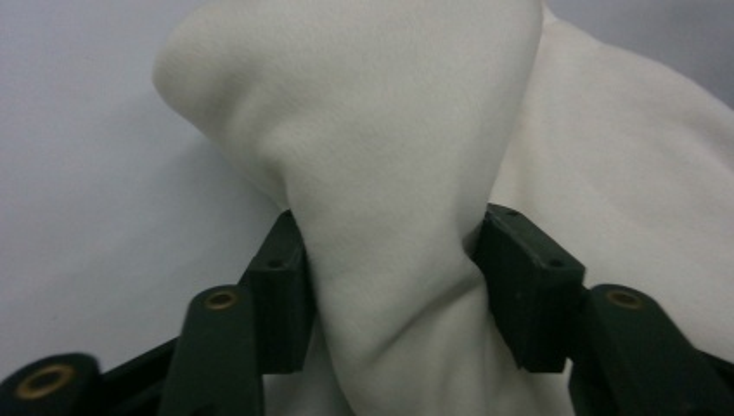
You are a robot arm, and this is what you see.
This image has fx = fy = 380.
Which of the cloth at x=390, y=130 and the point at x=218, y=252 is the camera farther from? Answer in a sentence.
Of the cloth at x=390, y=130 and the point at x=218, y=252, the one farther from the camera is the point at x=218, y=252.

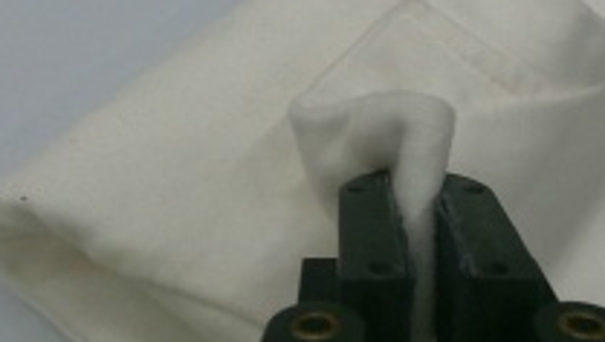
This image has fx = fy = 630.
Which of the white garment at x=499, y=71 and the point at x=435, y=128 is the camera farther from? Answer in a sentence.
Of the white garment at x=499, y=71 and the point at x=435, y=128, the one farther from the camera is the white garment at x=499, y=71.

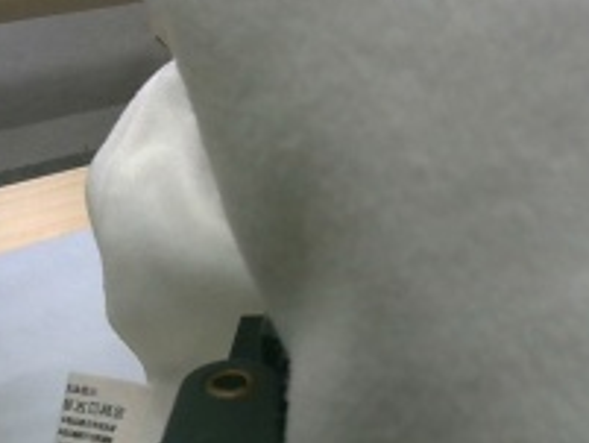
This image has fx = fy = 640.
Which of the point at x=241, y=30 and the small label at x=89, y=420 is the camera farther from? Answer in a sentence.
Of the point at x=241, y=30 and the small label at x=89, y=420, the one farther from the camera is the small label at x=89, y=420.

